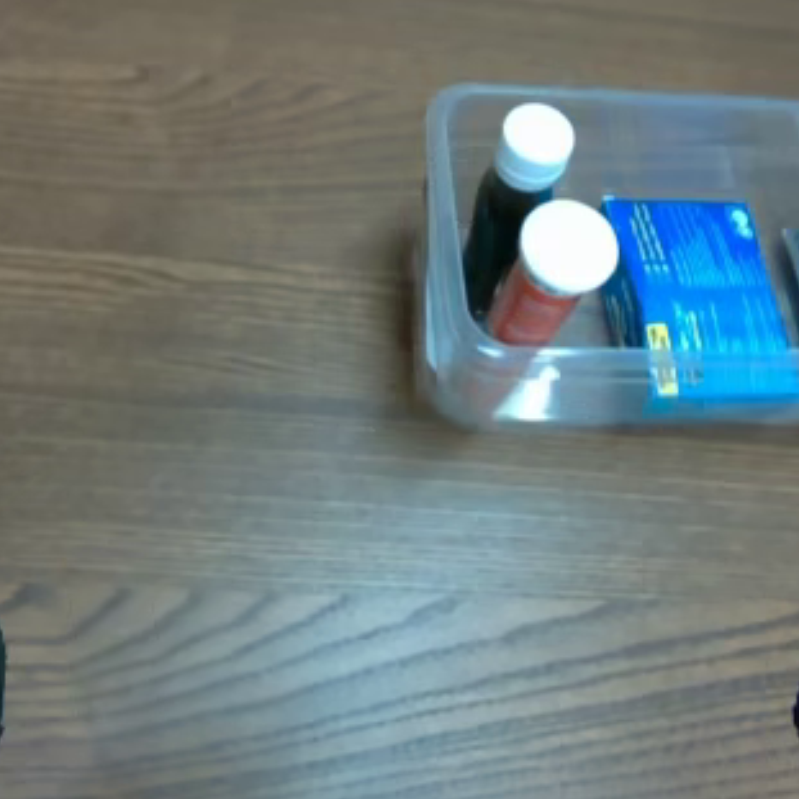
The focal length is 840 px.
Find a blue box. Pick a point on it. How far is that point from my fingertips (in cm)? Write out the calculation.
Where the fingertips would meet: pixel (390, 660), depth ≈ 9.5 cm
Blue box: pixel (689, 299), depth ≈ 40.2 cm
Forward = object depth - fingertip depth = 40.2 - 9.5 = 30.7 cm
Right of the fingertips ≈ 14.1 cm
Down from the fingertips ≈ -6.6 cm
Straight-line distance = √(forward² + right² + down²) = √(30.7² + 14.1² + (-6.6)²) = 34.4 cm
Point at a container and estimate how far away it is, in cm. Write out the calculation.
Location: (759, 152)
Edges: (783, 101), (783, 422)
Span in the image = 422 - 101 = 321 px
Actual span ≈ 15.1 cm
Depth = focal length × actual span / span in the image = 840 × 15.1 / 321 = 39.5 cm
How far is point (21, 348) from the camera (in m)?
0.378
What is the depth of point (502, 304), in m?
0.314
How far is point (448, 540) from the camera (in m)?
0.374
